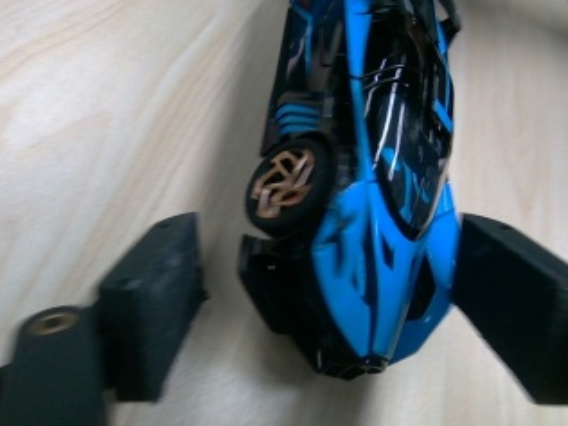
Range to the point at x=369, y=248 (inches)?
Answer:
2.8in
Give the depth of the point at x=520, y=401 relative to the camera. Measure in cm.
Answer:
12.5cm
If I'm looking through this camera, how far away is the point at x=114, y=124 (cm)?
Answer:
12.3cm
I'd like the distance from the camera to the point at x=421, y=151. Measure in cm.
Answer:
8.1cm
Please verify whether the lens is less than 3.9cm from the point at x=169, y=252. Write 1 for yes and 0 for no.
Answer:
0
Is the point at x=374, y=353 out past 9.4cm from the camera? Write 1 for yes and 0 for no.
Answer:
0
